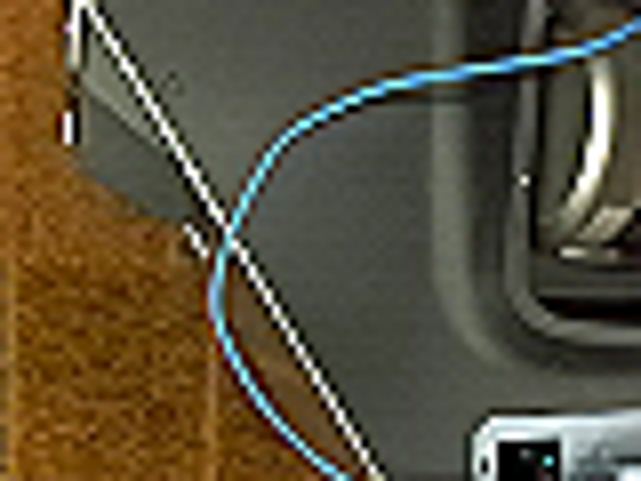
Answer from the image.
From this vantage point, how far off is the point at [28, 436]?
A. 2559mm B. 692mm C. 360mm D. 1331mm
B
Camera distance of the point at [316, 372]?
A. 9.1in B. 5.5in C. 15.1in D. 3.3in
C
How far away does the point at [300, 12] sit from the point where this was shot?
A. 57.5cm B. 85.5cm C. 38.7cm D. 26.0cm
C
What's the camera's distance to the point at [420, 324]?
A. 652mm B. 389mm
B
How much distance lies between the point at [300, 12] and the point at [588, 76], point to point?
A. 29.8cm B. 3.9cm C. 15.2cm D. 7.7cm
C
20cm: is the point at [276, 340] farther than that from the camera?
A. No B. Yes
B
